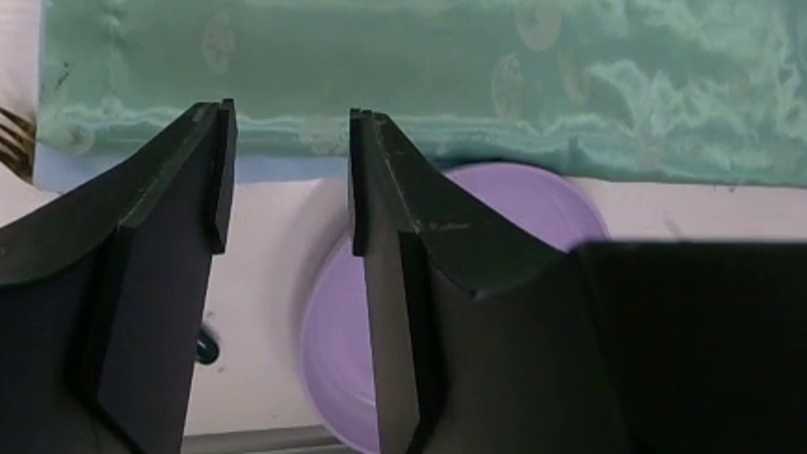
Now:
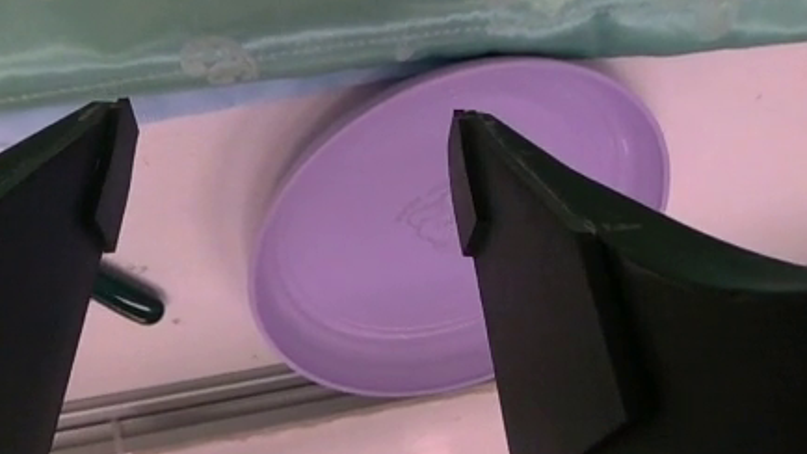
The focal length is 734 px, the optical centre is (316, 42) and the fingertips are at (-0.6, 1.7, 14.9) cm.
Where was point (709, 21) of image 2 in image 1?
[642, 159]
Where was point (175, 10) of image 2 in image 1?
[302, 94]
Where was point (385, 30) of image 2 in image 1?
[432, 131]
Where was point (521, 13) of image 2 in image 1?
[522, 133]
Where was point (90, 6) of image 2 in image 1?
[245, 83]
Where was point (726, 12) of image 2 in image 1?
[654, 154]
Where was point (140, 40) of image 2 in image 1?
[275, 112]
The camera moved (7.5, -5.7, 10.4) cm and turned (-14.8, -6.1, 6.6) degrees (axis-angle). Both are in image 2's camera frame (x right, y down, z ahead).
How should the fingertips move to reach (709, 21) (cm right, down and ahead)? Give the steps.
In image 1: (642, 159)
Lens distortion: small
Corrected for the turn = (642, 159) rotated by (14.8, 6.1, -6.6) degrees = (741, -76)
Parallax in y = -76 - 21 = -97 px
Pixels from centre = -76 - 42 = -118 px
Depth = (focal length × move down - pixels from centre × move ahead) / parallax = (734 × (-5.7) - (-118) × 10.4) / (-97) = (-4183.8 - (-1227.2)) / (-97) = -2956.6 / (-97) = 30.5 cm
Right of the camera ≈ 16.6 cm
Down from the camera ≈ -0.9 cm
Offset = (right, down, depth) - fingertips = (16.6, -0.9, 30.5) - (-0.6, 1.7, 14.9) = (17.2, -2.6, 15.6) cm
Would closing now pinch that exact spot? no
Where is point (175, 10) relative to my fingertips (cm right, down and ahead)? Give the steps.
In image 1: (302, 94)
Lens distortion: small
Corrected for the turn = (302, 94) rotated by (14.8, 6.1, -6.6) degrees = (376, -101)
Parallax in x = 376 - 175 = 201 px
Pixels from centre = 376 - 316 = 60 px
Depth = (focal length × move right - pixels from centre × move ahead) / parallax = (734 × 7.5 - 60 × 10.4) / 201 = (5505 - 624) / 201 = 4881 / 201 = 24.3 cm
Right of the camera = (x - centre x) × depth / focal length = (175 - 316) × 24.3 / 734 = -4.7 cm
Down from the camera = (y - centre y) × depth / focal length = (10 - 42) × 24.3 / 734 = -1.1 cm
Offset = (right, down, depth) - fingertips = (-4.7, -1.1, 24.3) - (-0.6, 1.7, 14.9) = (-4.1, -2.8, 9.4) cm
Would closing now pinch that exact spot? no
